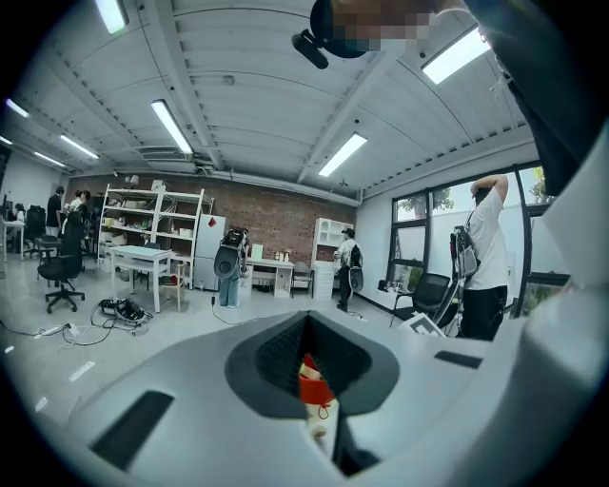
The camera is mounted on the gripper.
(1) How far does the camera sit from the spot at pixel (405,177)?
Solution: 235.1 centimetres
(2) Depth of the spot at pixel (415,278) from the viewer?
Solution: 230.2 centimetres
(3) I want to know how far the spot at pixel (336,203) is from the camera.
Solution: 380.3 centimetres
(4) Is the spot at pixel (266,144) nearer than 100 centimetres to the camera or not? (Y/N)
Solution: N
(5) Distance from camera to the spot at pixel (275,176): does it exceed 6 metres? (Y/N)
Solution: N
